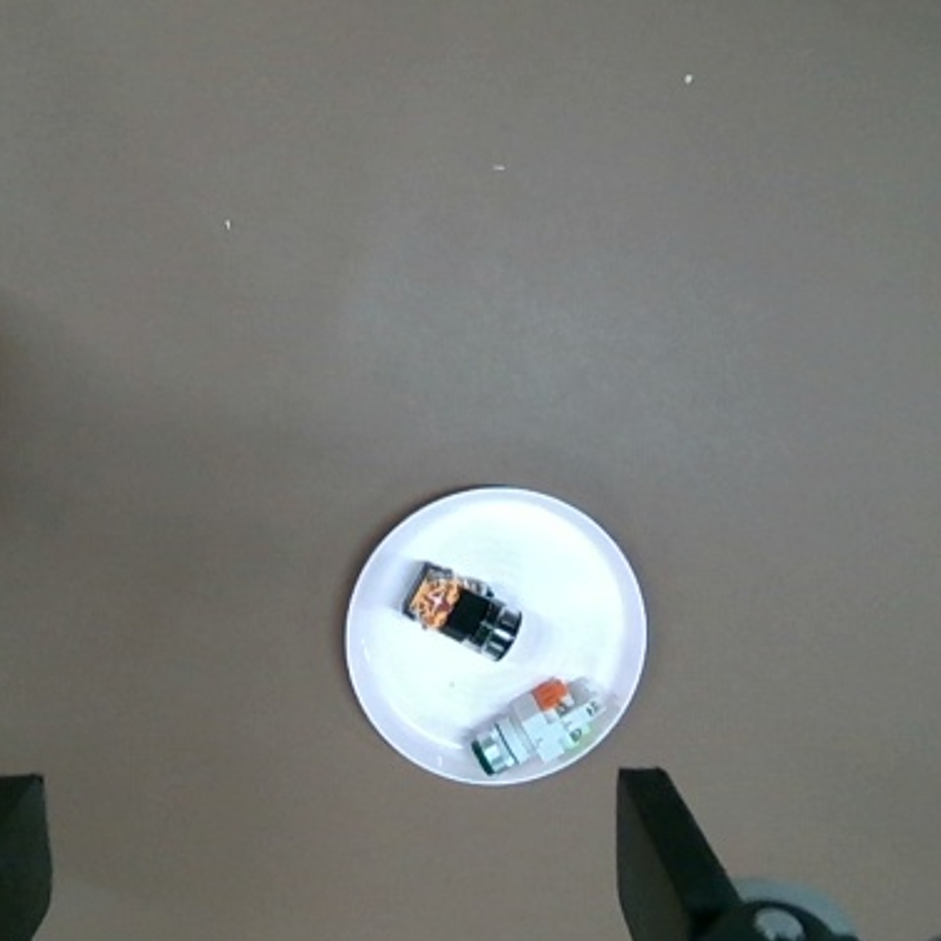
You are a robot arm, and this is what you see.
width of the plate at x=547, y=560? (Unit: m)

About 0.185 metres, judging by the image.

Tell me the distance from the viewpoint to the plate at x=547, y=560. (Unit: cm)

Roughly 60.0 centimetres from the viewpoint.

